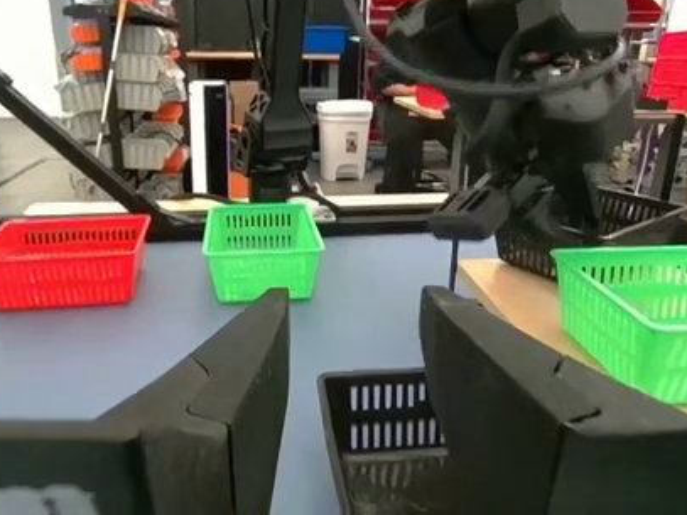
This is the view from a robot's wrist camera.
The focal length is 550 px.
[request] Which half of the frame is the better place to drop a tool that must not touch the part of the black basket near (525, 245), right or left? Answer in JSON.
[reply] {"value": "left"}
[request] Is the red basket near (56, 262) more or less of a hazard to an arm working on the left side of the view than to one on the right? Answer in JSON.
[reply] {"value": "more"}
[request] Does a leftward nudge carry the red basket near (56, 262) toward the centre or away from the centre of the image? Answer in JSON.
[reply] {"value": "away from the centre"}
